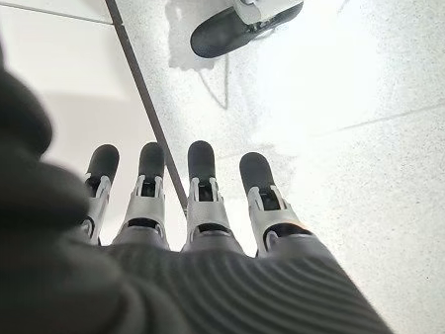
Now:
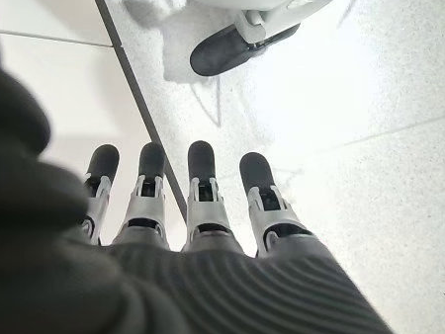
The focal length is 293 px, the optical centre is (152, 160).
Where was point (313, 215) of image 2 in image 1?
[305, 198]
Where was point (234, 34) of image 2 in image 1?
[234, 15]
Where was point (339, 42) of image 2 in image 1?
[340, 27]
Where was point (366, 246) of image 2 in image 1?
[354, 229]
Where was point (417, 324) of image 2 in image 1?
[399, 305]
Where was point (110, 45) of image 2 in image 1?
[110, 23]
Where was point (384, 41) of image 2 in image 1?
[384, 27]
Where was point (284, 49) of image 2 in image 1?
[285, 32]
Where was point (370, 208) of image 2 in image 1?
[360, 193]
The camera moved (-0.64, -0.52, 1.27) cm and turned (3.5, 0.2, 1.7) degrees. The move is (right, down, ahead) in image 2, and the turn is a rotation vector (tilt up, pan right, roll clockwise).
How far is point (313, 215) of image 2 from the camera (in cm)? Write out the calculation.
Same point in image 1: (305, 198)
Lens distortion: small
Corrected for the turn = (305, 198) rotated by (-3.5, -0.2, -1.7) degrees = (306, 212)
Shift in x = 306 − 313 = -7 px, too small to triangulate
Estimated depth ≈ 55.7 cm
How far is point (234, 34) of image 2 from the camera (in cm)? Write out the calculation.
Same point in image 1: (234, 15)
Lens distortion: small
Corrected for the turn = (234, 15) rotated by (-3.5, -0.2, -1.7) degrees = (227, 35)
Shift in x = 227 − 234 = -7 px, too small to triangulate
Estimated depth ≈ 47.5 cm
